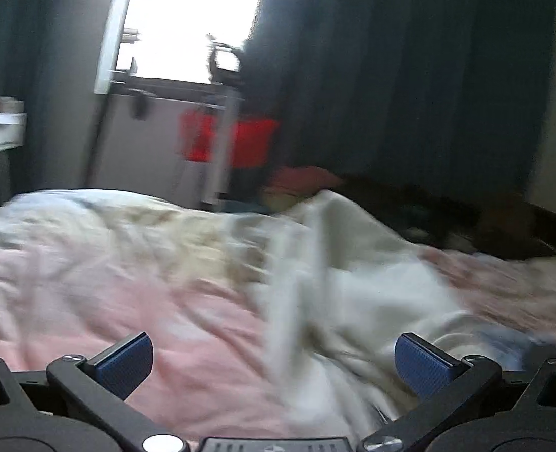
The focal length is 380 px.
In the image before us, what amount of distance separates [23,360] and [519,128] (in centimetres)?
217.8

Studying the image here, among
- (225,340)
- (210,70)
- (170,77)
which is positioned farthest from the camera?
(170,77)

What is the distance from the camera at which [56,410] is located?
0.251 feet

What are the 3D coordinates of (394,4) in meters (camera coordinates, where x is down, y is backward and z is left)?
(-1.070, -1.510, -0.556)

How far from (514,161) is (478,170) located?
0.817 ft

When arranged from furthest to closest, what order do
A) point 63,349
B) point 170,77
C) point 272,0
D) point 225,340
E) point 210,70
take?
point 170,77 → point 272,0 → point 210,70 → point 225,340 → point 63,349

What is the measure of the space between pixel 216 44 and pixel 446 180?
126.4 centimetres

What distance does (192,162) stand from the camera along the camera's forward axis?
1.320 m

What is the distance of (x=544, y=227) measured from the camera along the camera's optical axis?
4.990ft

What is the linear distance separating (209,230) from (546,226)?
1.685 meters

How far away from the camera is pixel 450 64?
1.590 m

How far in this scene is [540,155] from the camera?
1693 millimetres

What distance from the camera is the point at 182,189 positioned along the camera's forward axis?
1338 mm

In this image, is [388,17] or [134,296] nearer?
[134,296]

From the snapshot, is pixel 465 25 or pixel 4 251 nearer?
pixel 4 251

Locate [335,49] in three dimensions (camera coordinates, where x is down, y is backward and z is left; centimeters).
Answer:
(-81.7, -157.9, -26.5)

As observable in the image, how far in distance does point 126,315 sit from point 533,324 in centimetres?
68.6

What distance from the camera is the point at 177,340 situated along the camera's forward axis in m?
0.364

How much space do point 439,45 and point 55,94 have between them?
1.963m

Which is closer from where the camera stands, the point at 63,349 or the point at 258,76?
the point at 63,349

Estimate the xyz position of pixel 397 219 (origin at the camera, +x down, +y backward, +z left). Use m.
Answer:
(-0.025, -1.378, -0.456)

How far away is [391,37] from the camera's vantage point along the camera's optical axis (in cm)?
156.0

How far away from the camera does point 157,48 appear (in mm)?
1750
